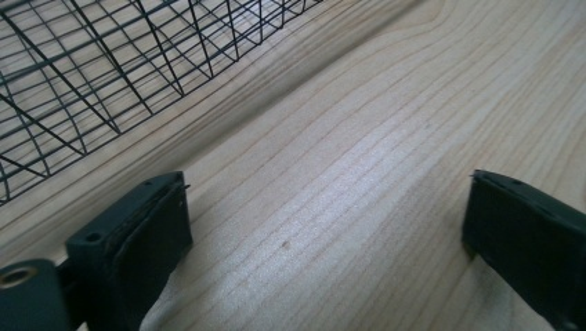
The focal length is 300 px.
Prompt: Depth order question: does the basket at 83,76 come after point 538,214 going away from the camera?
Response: yes

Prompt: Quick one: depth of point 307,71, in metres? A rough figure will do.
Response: 0.13 metres

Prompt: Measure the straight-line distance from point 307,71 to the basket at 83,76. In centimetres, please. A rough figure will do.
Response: 10 centimetres

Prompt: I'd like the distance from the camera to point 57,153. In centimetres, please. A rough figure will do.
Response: 11 centimetres

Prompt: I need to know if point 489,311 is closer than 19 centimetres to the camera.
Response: yes

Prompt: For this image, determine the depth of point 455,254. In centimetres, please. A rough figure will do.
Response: 9 centimetres

